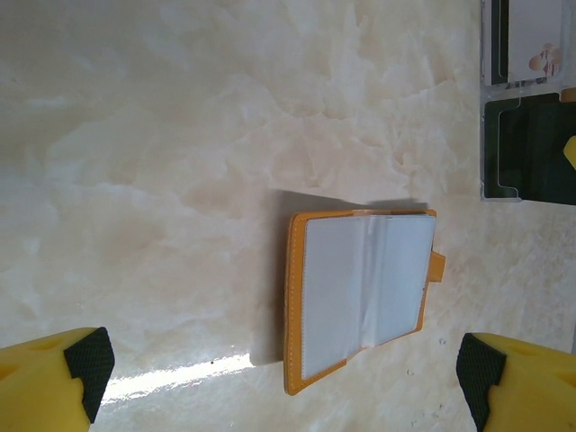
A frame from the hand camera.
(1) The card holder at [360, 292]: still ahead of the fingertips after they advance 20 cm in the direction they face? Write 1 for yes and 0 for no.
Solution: 0
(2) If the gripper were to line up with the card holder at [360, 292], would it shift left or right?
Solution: right
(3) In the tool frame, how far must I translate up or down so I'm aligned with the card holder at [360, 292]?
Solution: down: 7.6 cm
